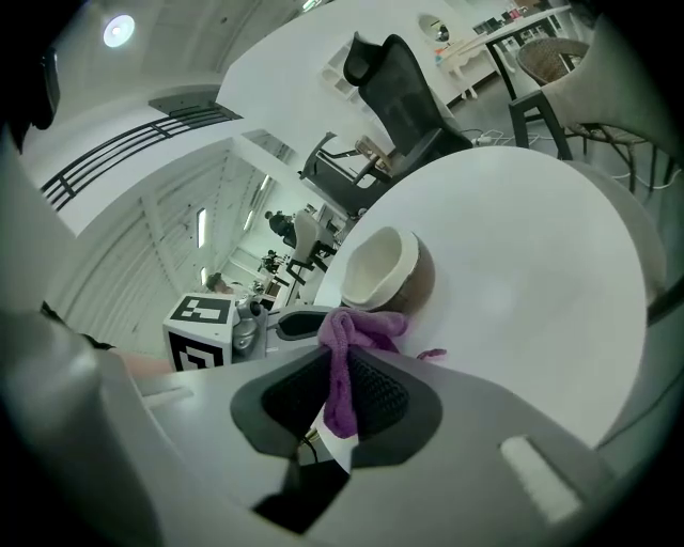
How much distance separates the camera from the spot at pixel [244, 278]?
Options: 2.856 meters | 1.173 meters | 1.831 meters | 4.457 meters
4.457 meters
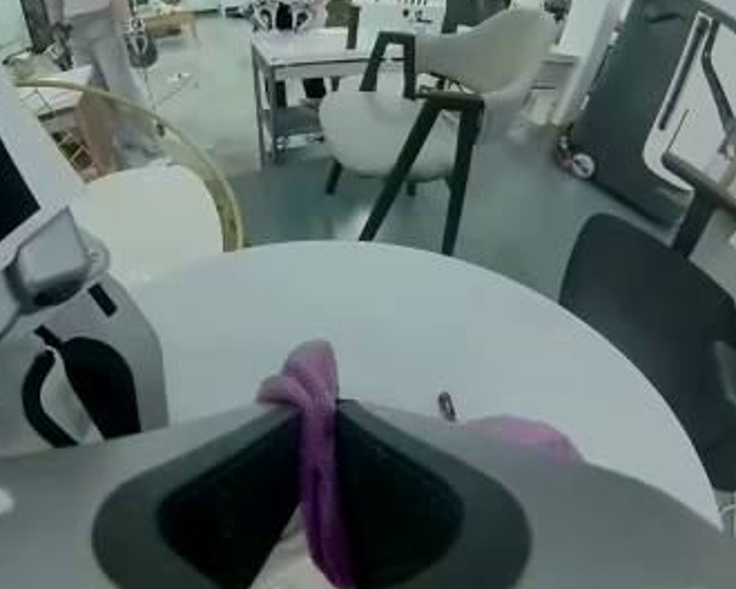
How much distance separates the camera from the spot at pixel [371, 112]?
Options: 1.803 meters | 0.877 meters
0.877 meters
